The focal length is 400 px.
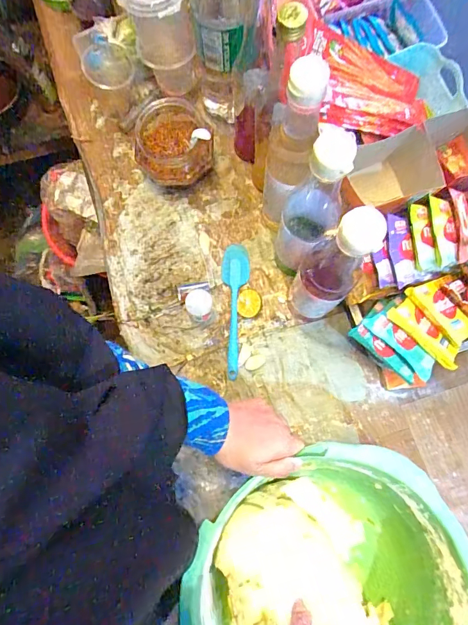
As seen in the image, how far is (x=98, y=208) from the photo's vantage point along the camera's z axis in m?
0.618

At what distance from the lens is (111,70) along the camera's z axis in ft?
1.995

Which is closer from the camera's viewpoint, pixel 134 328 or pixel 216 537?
pixel 216 537

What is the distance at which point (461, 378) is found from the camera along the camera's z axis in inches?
21.21

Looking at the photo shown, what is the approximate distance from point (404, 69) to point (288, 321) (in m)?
0.396

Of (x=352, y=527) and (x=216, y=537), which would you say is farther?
(x=352, y=527)

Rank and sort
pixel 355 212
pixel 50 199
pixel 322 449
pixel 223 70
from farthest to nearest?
pixel 50 199 → pixel 223 70 → pixel 322 449 → pixel 355 212

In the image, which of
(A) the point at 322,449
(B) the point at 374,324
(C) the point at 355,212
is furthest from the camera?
(B) the point at 374,324

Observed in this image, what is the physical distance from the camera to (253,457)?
0.399 m

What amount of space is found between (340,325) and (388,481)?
219 millimetres

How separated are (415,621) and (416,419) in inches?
8.90

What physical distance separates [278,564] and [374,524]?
0.141 metres

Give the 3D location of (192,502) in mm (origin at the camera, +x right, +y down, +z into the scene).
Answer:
(-53, 242, 509)

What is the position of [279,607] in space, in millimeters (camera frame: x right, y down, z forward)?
(47, 303, 412)

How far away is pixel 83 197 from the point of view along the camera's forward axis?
0.915 m

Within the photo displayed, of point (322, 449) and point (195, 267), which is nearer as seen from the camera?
point (322, 449)

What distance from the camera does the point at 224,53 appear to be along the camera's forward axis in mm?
509

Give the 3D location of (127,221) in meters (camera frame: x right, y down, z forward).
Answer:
(-0.160, -0.138, 0.604)

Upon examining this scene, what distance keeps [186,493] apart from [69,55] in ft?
2.758

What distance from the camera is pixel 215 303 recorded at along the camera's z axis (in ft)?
1.910

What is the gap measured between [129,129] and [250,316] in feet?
1.137

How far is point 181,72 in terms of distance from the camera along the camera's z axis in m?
0.570

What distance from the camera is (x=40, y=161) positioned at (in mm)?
1044
